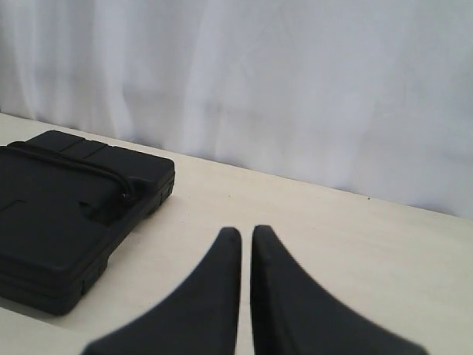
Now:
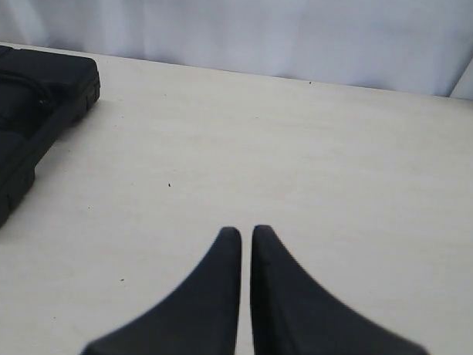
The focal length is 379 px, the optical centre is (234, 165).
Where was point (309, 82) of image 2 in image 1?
[367, 198]
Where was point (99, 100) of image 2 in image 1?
[171, 196]
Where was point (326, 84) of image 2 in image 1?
[386, 201]
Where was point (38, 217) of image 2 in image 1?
[104, 305]
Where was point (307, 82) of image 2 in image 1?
[366, 198]
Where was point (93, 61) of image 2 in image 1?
[173, 162]
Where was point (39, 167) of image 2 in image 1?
[112, 256]
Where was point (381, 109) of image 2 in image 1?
[444, 235]
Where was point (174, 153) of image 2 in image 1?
hidden
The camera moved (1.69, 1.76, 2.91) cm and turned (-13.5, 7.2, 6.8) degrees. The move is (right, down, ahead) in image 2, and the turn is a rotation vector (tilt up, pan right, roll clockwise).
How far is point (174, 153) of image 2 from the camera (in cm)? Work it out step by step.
Match in image 1: hidden, so can't triangulate
Depth ≈ 47.3 cm
